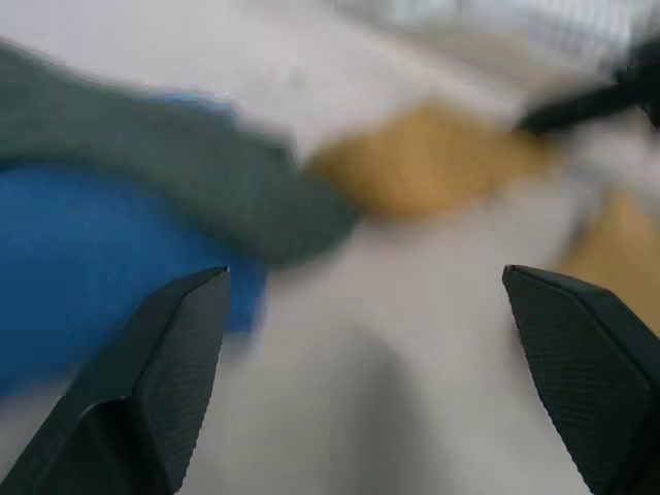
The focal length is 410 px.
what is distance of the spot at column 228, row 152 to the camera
About 16.6 cm from the camera.

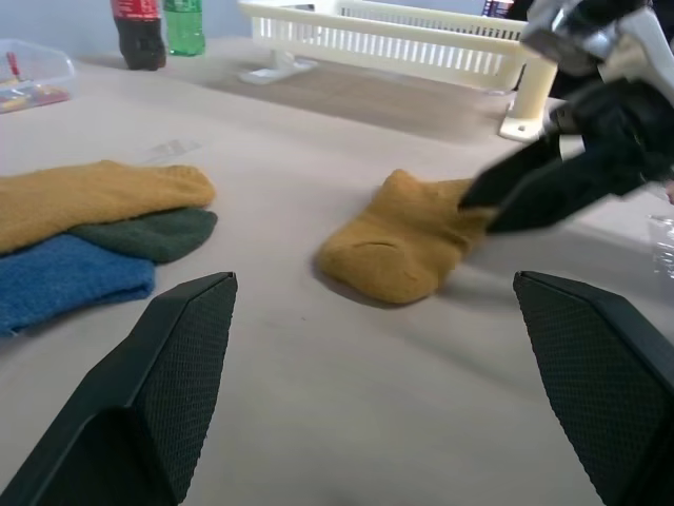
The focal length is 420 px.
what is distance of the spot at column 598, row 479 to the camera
About 7.0 cm from the camera.

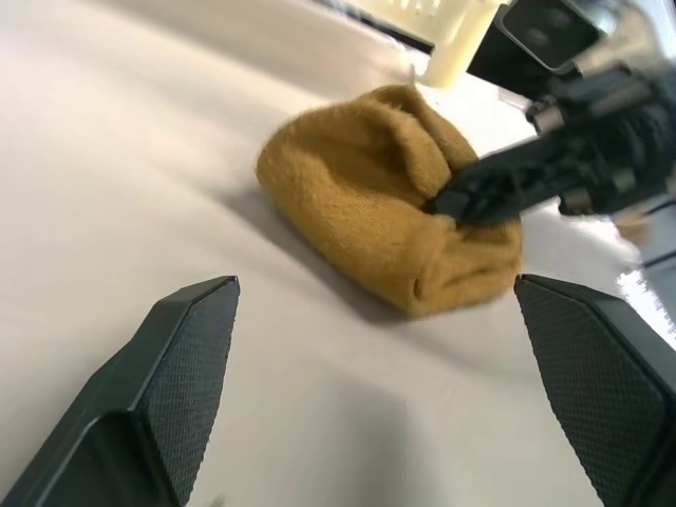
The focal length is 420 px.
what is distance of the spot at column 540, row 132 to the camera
About 17.3 cm from the camera.

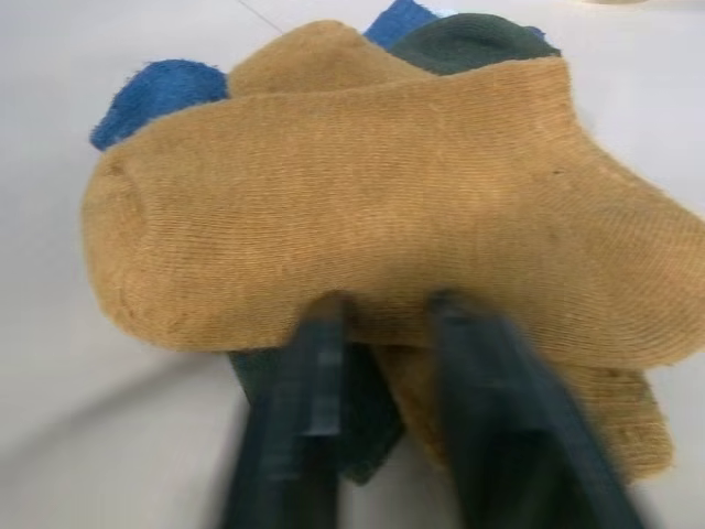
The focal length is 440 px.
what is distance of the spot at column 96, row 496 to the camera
About 9.6 cm from the camera.

